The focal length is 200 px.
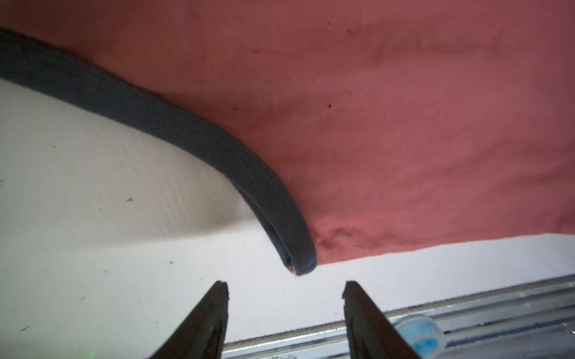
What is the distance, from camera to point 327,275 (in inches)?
5.73

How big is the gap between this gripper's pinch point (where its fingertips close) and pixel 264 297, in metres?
0.063

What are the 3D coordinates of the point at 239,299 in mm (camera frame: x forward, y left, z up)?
(145, 34, -82)

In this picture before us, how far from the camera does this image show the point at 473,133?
0.105m

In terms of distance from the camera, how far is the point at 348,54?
85mm

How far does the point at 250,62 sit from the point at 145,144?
0.206ft

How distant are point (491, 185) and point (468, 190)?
0.64 inches

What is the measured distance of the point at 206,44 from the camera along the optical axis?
81 mm

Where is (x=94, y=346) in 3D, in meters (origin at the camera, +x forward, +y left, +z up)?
(0.150, 0.144, -0.117)

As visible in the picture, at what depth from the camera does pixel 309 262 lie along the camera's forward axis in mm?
118

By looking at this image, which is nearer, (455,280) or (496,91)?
(496,91)

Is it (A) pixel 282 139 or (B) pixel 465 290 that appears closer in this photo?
(A) pixel 282 139

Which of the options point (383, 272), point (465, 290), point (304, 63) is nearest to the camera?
point (304, 63)

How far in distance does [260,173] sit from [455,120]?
3.94 inches

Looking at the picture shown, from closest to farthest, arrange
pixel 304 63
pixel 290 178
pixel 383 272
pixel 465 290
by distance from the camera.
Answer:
pixel 304 63
pixel 290 178
pixel 383 272
pixel 465 290

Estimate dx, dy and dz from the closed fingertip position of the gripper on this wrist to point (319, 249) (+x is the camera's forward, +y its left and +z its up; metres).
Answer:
(0.031, -0.021, 0.010)

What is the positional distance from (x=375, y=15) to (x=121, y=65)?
10.3cm

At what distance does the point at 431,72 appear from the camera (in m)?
0.090

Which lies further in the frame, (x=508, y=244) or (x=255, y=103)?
(x=508, y=244)

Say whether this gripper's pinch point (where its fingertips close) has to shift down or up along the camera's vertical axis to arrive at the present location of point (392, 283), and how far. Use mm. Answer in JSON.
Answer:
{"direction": "down", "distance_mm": 25}

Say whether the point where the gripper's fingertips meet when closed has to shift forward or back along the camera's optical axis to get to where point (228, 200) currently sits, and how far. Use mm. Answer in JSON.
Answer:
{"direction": "forward", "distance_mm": 19}

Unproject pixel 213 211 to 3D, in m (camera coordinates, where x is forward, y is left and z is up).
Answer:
(0.115, 0.042, -0.017)

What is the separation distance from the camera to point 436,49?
8.7 centimetres

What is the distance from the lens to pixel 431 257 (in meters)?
0.148

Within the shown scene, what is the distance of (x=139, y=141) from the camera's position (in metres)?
0.096

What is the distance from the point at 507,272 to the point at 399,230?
12.8 cm

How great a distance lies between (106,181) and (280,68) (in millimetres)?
100
